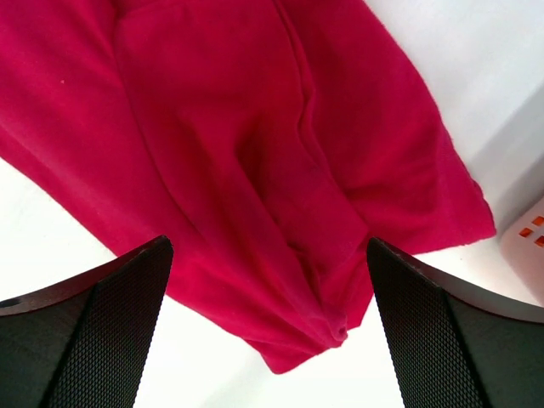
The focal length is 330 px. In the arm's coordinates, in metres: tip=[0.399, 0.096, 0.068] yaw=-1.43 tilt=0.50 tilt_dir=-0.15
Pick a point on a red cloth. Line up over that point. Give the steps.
Red cloth: at (267, 133)
Where the gripper would land: (260, 221)
Gap right in the picture ≈ 0.006 m
Gap up in the picture ≈ 0.042 m
Picture right, in the arm's axes = (cos(yaw), sin(yaw)) = (cos(-1.43), sin(-1.43)) = (0.140, -0.990)
Picture up, in the arm's axes = (-sin(yaw), cos(yaw)) = (0.990, 0.140)
Move = gap right × picture right + gap up × picture up = 0.006 × (0.140, -0.990) + 0.042 × (0.990, 0.140) = (0.042, 0.000) m
Target = tip + move = (0.399, 0.096) + (0.042, 0.000) = (0.441, 0.096) m
Distance to move = √(0.042² + 0.000²) = 0.042 m
Lined up before the move (within 0.02 m)? 0.042 ≥ 0.02, so no
